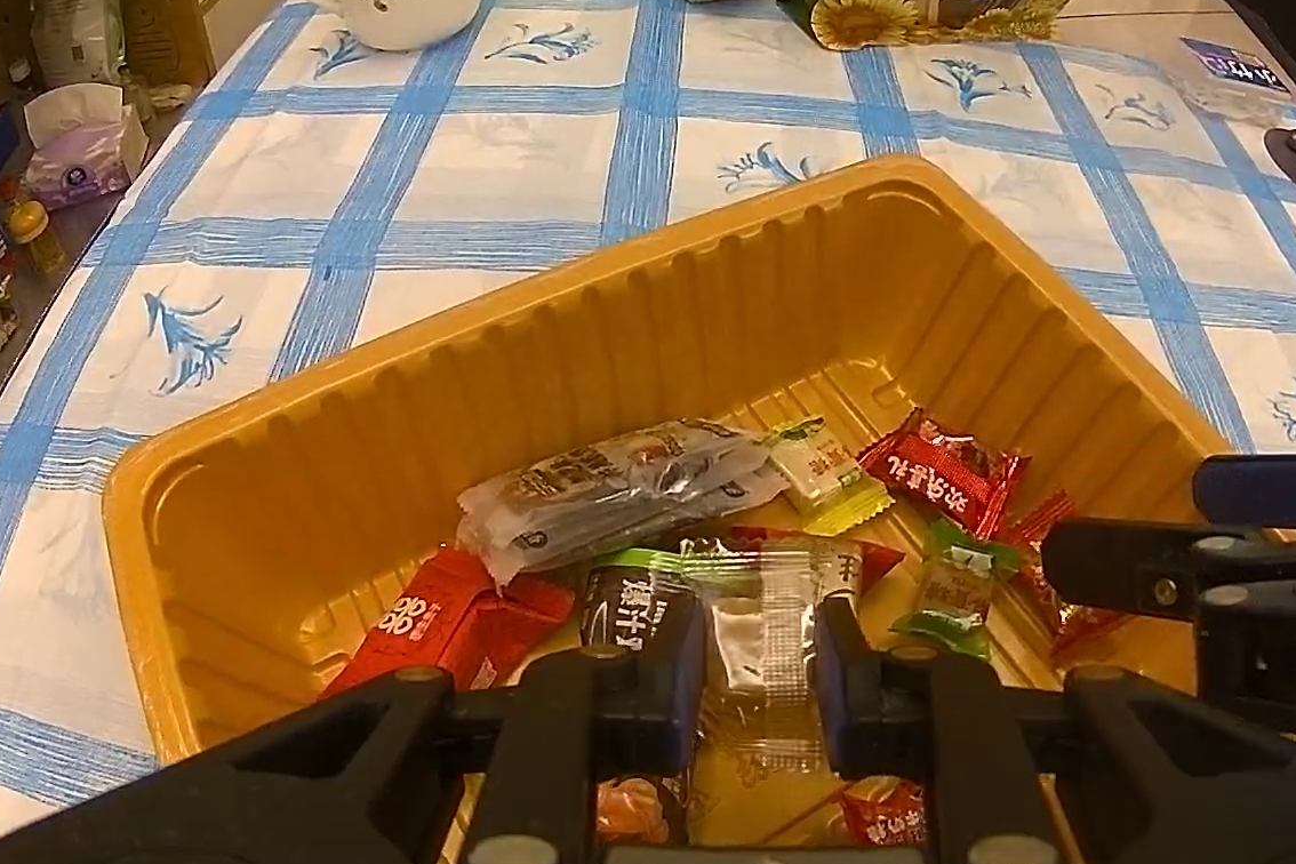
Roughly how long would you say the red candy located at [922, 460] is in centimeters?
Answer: I make the red candy located at [922, 460] about 4.6 centimetres.
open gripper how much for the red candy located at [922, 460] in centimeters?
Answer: I'd estimate 2.3 centimetres.
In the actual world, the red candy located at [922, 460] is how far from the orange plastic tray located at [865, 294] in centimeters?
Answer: Close to 6.3 centimetres.
